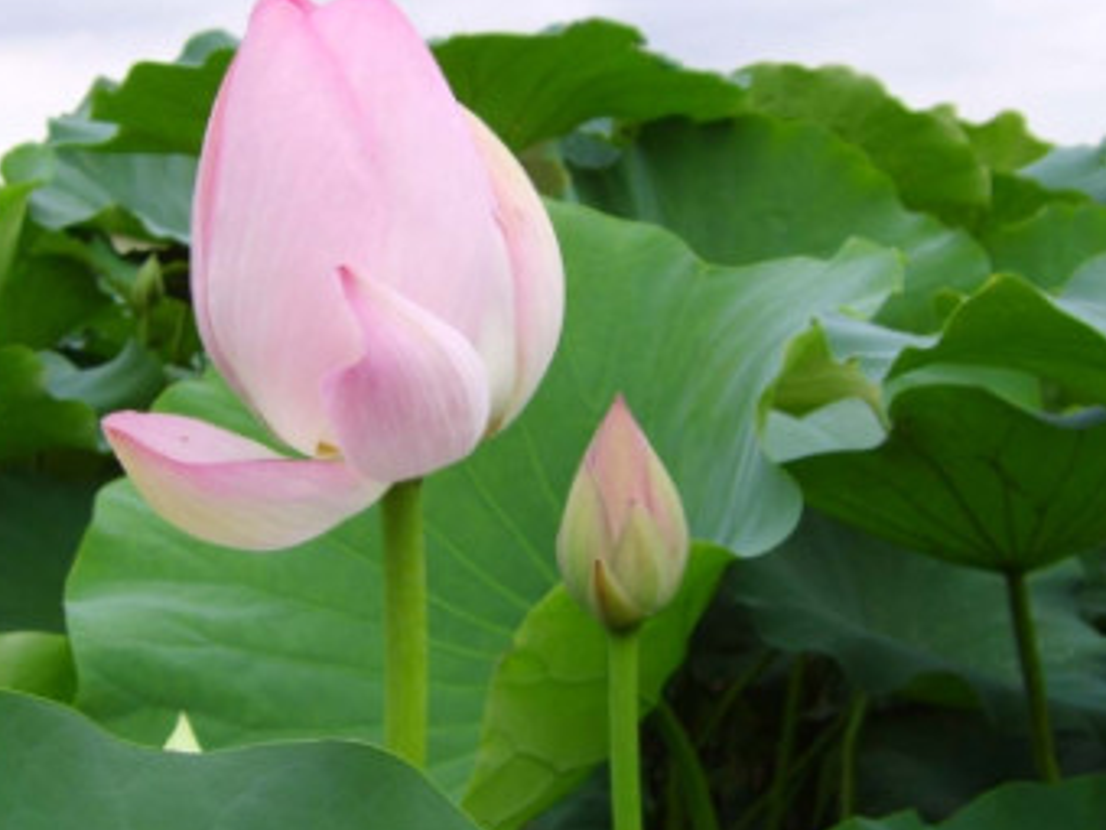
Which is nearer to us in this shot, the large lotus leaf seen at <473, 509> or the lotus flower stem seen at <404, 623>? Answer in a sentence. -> That would be the lotus flower stem.
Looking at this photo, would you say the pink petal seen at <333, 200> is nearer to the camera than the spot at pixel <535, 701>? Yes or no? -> Yes.
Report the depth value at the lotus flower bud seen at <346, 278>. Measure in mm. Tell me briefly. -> Approximately 638 millimetres.
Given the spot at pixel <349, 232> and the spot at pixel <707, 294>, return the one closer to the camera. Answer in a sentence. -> The closer one is the spot at pixel <349, 232>.
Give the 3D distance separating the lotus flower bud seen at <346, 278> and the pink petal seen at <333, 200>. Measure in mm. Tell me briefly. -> approx 20 millimetres
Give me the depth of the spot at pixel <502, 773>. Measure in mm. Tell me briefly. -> Approximately 911 millimetres.
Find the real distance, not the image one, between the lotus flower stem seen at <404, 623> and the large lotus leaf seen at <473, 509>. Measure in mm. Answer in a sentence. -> It comes to 369 millimetres.
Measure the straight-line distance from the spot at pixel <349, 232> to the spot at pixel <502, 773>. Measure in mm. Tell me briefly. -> ~320 millimetres
